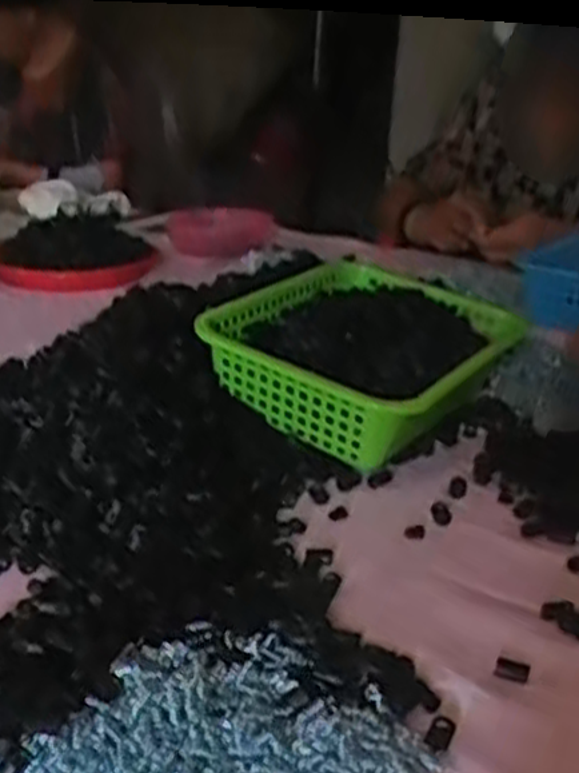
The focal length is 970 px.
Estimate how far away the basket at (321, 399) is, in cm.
90.4
